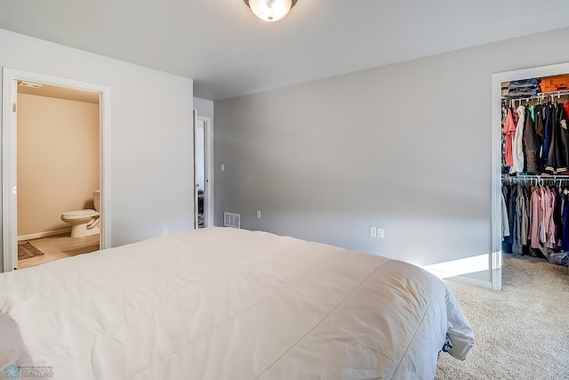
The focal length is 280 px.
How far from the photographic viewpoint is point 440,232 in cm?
290

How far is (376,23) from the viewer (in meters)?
2.23

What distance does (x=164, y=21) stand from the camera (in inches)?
88.0

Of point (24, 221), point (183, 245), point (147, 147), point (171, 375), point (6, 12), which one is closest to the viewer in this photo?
point (171, 375)

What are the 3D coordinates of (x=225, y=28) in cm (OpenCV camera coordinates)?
(-49, -135, 234)

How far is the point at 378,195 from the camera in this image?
3.29 m

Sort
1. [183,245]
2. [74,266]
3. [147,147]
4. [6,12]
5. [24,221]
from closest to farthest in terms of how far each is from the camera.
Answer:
[74,266] < [183,245] < [6,12] < [147,147] < [24,221]

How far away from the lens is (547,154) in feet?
10.2

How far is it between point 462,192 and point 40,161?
609 cm

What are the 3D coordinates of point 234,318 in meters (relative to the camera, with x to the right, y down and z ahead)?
(-0.17, 0.43, 0.95)

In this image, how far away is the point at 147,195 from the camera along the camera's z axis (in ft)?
11.1

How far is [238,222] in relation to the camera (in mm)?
4664

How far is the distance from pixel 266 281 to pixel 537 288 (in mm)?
2884

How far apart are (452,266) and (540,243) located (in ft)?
5.16

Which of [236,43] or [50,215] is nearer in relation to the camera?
[236,43]

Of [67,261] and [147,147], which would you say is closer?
[67,261]

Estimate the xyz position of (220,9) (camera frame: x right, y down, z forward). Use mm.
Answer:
(-471, -1320, 2045)

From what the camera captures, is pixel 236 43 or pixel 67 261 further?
pixel 236 43

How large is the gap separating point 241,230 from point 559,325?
7.96 ft

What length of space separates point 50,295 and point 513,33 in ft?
11.9

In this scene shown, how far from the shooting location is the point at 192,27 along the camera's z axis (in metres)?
2.31

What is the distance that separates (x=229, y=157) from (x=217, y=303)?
12.8 ft

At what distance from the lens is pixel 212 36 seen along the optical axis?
8.11ft
